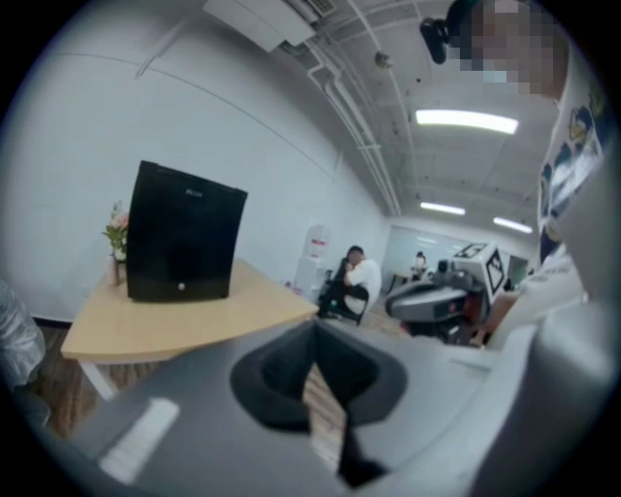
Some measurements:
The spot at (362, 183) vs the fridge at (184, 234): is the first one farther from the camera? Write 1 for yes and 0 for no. 1
